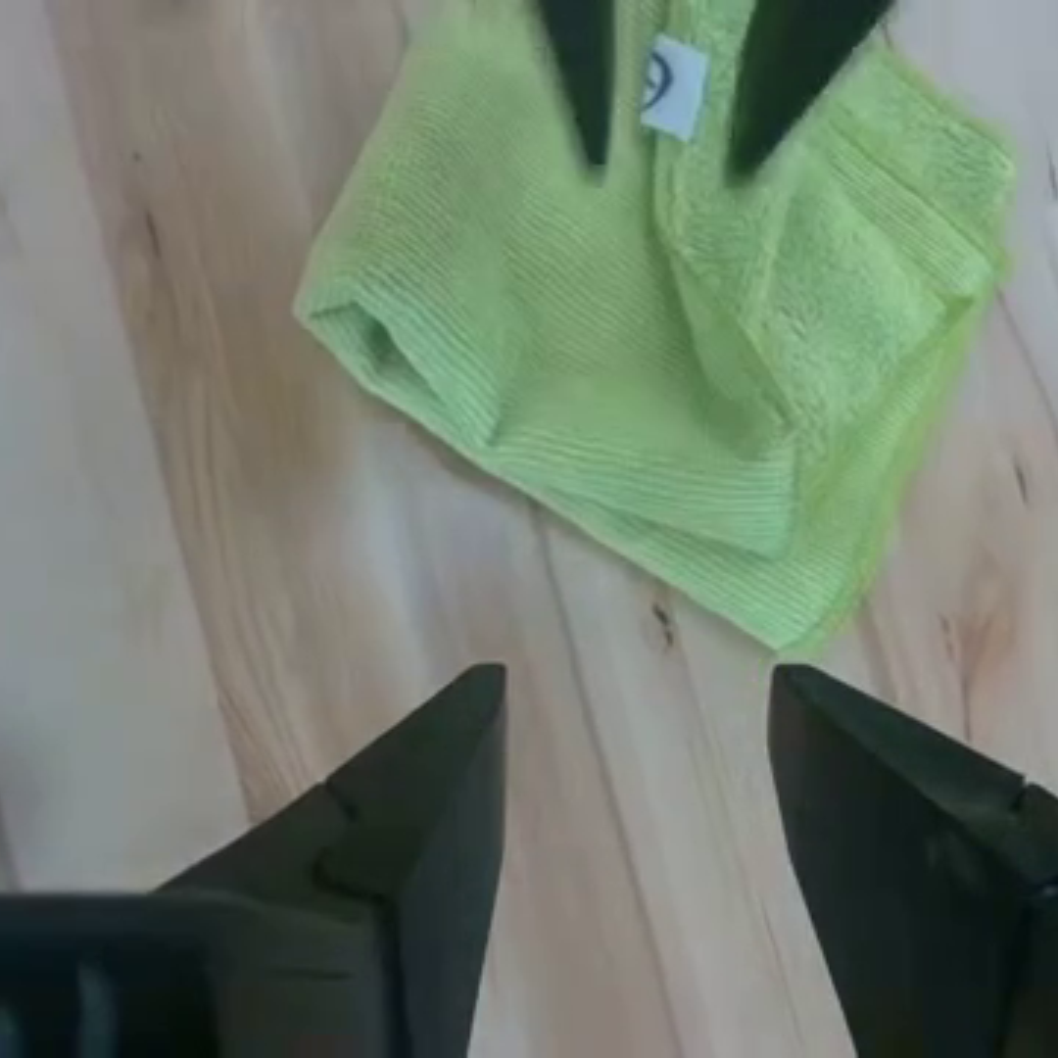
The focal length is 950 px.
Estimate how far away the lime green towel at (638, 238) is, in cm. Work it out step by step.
Actual size ≈ 16.1 cm
Endpoints: (383, 115), (944, 387)
Size in pixels = sqrt((944 - 383)^2 + (387 - 115)^2) = 623 px
Depth = focal length * actual size / size in pixels = 950 * 16.1 / 623 = 24.6 cm
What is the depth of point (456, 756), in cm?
7.9
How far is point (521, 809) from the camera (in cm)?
21.2
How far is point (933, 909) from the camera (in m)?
0.069
